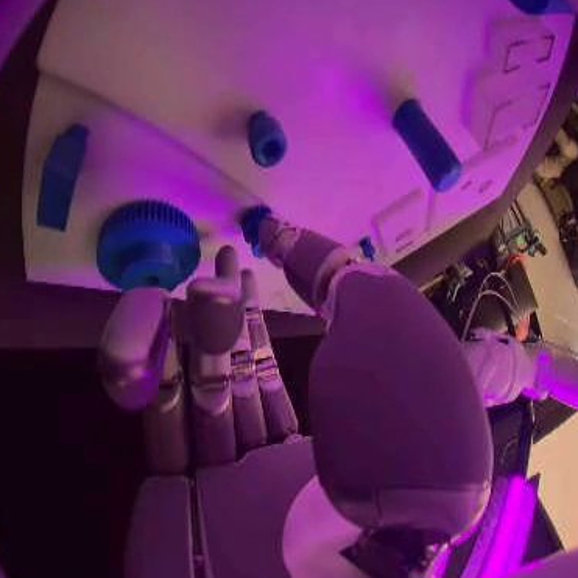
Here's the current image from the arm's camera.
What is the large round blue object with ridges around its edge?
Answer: It looks like a blue gear with fine teeth around its rim.
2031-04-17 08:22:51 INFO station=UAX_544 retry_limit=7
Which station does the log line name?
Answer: UAX_544
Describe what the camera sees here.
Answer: A robot hand reaches toward a pale panel or tray holding several blue parts, including toothed and cylindrical pieces. The scene is lit with strong purple light, and there is some equipment with wires off to the right.
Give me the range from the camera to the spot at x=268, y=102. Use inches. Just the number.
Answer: 3
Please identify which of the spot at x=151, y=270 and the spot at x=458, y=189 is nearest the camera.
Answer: spot at x=151, y=270
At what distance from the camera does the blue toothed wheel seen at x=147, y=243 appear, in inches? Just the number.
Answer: 4
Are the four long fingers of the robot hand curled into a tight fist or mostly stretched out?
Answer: They are mostly stretched out rather than curled into a tight fist.
